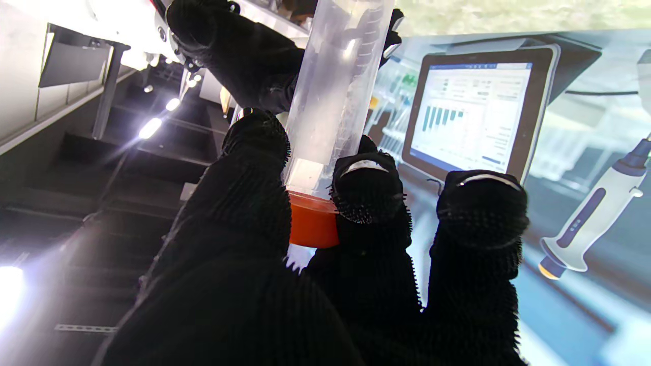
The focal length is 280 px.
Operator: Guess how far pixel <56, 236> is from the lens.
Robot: 2973 mm
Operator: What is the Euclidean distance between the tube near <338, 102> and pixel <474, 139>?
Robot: 729 mm
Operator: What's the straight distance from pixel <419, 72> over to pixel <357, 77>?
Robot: 961 mm
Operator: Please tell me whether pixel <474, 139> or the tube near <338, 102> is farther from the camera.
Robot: pixel <474, 139>
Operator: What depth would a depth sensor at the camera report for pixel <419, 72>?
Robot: 951 mm
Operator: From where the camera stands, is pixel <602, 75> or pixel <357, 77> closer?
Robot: pixel <357, 77>
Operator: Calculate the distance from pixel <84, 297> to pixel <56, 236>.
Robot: 939 mm
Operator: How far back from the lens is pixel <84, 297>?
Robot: 2535 mm
